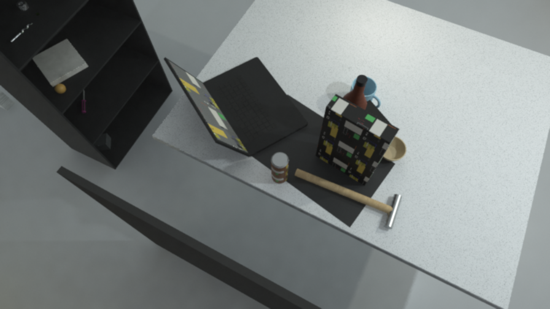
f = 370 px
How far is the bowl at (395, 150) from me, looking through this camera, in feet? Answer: 4.1
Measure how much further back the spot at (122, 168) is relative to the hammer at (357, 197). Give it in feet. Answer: 2.5
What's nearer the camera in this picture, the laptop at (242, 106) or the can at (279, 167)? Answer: can
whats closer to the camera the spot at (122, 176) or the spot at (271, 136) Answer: spot at (271, 136)
